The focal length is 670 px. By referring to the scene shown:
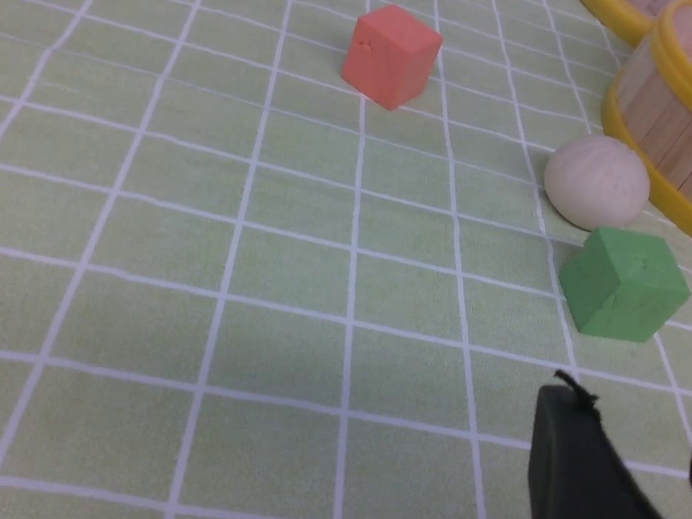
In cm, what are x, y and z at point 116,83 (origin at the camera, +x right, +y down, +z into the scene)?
(-10.2, -7.8, 30.6)

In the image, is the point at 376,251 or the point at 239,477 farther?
the point at 376,251

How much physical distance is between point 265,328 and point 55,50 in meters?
0.17

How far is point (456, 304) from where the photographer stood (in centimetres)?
28.0

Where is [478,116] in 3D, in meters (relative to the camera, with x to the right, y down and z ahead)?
(0.076, -0.082, 0.381)

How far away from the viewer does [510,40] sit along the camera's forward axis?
45.7cm

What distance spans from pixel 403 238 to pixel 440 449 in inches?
3.92

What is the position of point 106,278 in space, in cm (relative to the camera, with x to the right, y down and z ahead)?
(-8.3, 0.7, 23.8)

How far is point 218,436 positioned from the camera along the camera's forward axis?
21.2 cm

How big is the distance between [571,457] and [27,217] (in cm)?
21.6

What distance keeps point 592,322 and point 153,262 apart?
182 millimetres

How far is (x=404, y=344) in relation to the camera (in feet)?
0.85

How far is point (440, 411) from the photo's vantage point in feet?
0.80

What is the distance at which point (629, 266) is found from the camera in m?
0.27

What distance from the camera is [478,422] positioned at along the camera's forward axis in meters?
0.24

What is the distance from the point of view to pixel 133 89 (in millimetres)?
307

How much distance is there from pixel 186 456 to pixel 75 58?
0.20m

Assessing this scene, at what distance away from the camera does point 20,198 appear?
250mm

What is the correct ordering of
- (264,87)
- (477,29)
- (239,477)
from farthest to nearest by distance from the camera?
(477,29) > (264,87) > (239,477)

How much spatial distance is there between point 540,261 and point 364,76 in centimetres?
13.4

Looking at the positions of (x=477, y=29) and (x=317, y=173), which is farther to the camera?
(x=477, y=29)

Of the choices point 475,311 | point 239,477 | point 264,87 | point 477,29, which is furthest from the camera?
point 477,29

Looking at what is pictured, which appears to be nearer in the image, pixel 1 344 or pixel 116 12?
pixel 1 344
